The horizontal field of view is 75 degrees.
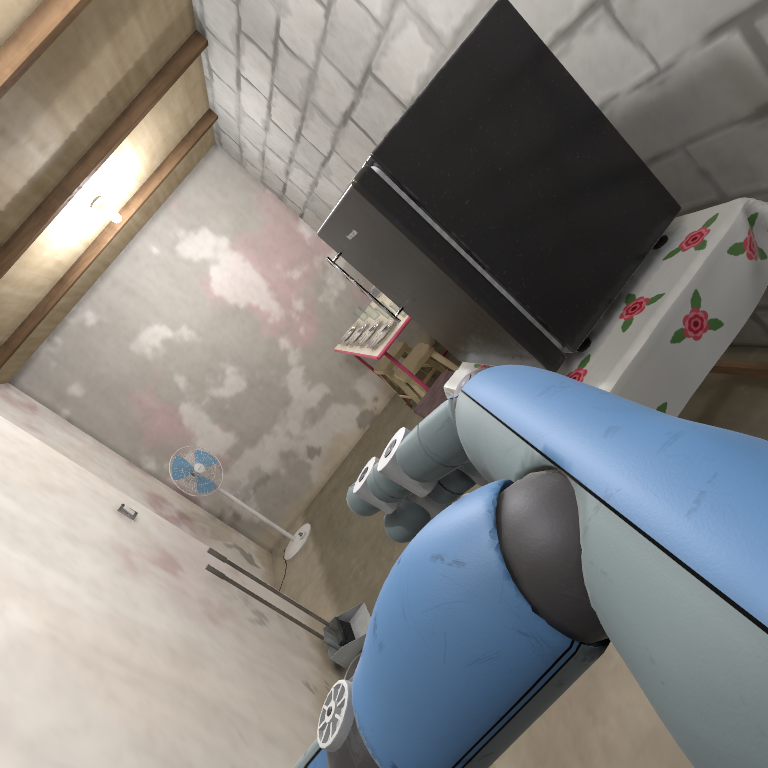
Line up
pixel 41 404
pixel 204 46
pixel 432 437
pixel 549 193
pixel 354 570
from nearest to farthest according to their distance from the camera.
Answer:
1. pixel 432 437
2. pixel 549 193
3. pixel 204 46
4. pixel 354 570
5. pixel 41 404

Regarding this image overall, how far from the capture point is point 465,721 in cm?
11.2

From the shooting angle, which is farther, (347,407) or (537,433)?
(347,407)

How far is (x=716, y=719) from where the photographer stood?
0.070m

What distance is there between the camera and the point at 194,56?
250.2cm

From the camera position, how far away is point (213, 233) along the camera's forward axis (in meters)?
4.033

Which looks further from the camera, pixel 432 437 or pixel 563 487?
pixel 432 437

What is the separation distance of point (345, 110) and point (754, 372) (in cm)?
186.6

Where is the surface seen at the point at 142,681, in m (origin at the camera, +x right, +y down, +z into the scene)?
(-0.720, 0.887, 1.495)

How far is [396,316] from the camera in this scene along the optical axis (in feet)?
4.688

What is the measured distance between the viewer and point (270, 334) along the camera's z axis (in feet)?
13.859

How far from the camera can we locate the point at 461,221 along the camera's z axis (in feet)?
3.212

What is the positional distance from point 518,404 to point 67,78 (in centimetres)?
247.3

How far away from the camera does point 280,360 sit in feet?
13.996

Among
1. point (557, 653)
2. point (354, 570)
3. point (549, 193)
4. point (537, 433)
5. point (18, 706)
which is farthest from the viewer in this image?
point (354, 570)

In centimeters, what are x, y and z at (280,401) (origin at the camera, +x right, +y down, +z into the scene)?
(-88.8, 15.0, 429.9)

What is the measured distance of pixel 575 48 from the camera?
1.221 m

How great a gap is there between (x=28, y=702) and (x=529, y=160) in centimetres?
166.6

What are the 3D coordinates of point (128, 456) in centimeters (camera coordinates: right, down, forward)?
(-205.2, 58.2, 402.6)

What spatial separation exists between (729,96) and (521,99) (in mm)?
484

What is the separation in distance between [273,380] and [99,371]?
4.363 ft

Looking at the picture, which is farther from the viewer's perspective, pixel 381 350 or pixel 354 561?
pixel 354 561

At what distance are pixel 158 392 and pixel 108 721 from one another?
10.057 feet
